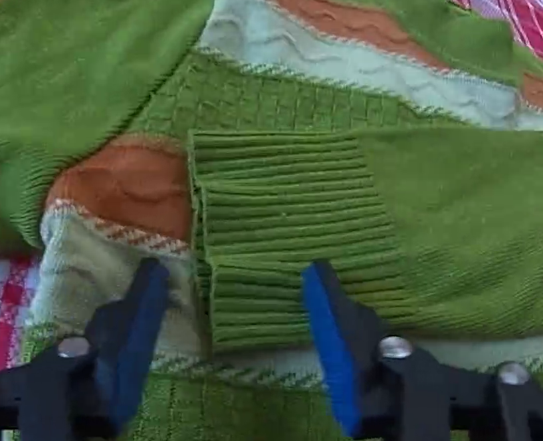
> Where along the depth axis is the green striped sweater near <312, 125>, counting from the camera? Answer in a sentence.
From the lens, the green striped sweater near <312, 125> is about 15.6 centimetres away.
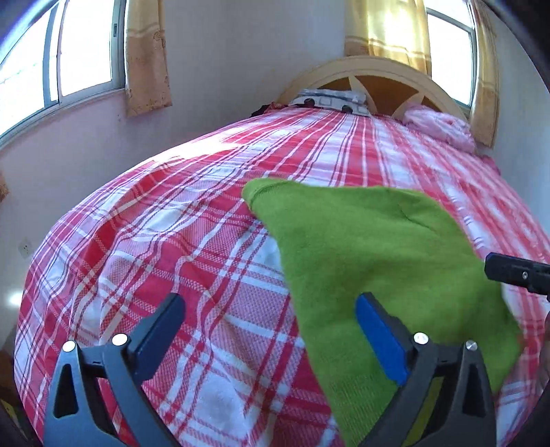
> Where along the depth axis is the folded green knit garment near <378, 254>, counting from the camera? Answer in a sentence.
From the lens, the folded green knit garment near <378, 254> is about 12.8 centimetres away.
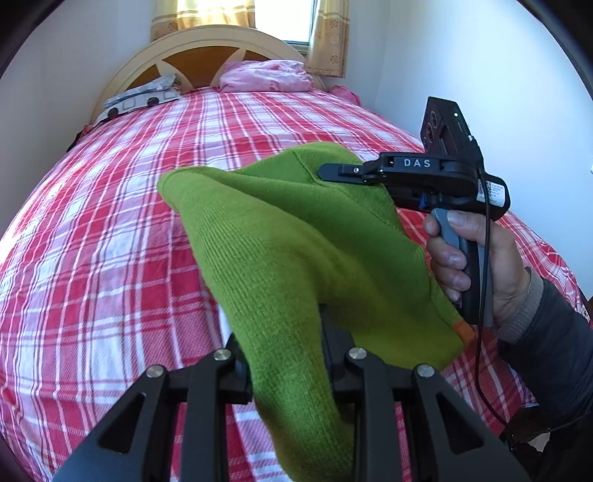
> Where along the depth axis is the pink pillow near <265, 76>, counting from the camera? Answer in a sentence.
From the lens, the pink pillow near <265, 76> is about 102.3 centimetres away.
